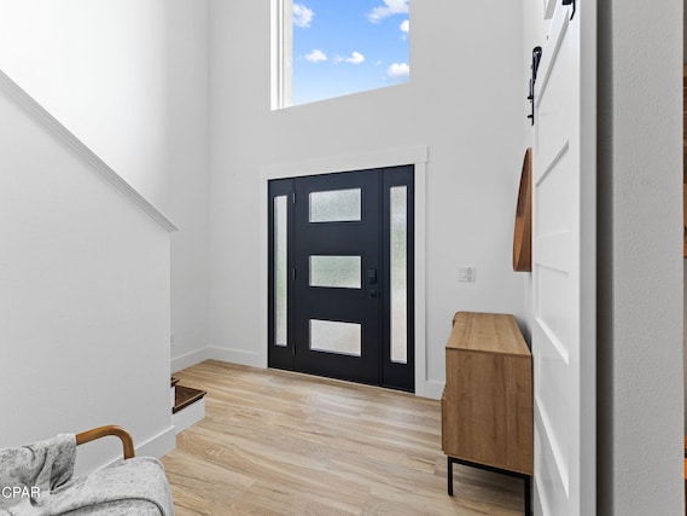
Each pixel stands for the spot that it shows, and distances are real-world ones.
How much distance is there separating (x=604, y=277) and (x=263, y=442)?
214 cm

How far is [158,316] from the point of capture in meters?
2.05

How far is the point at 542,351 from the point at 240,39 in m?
4.15

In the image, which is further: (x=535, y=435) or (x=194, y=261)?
(x=194, y=261)

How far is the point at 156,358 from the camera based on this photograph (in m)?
2.03

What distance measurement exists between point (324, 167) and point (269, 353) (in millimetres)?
1972

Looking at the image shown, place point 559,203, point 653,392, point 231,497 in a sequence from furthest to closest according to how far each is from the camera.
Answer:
point 231,497
point 559,203
point 653,392

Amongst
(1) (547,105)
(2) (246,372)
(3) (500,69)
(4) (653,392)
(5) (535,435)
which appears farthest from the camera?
(2) (246,372)

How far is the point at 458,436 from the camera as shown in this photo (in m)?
1.72

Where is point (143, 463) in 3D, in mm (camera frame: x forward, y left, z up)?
(1271, 738, -754)

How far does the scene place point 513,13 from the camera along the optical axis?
2665 mm

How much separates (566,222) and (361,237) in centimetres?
239

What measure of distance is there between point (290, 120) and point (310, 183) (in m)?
0.69

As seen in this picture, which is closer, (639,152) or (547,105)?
(639,152)

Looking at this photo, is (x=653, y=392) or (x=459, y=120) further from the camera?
(x=459, y=120)

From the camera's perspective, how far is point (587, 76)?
676 millimetres

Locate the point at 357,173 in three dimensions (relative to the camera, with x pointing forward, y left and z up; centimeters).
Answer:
(320, -13, 78)

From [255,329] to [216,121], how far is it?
238cm

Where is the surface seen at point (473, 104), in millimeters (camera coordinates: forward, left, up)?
(2801, -1041, 1227)

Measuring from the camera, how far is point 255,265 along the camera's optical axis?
12.1 feet

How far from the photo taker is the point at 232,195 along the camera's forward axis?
3842mm

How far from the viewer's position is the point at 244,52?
3.78 m

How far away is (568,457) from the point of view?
79 cm
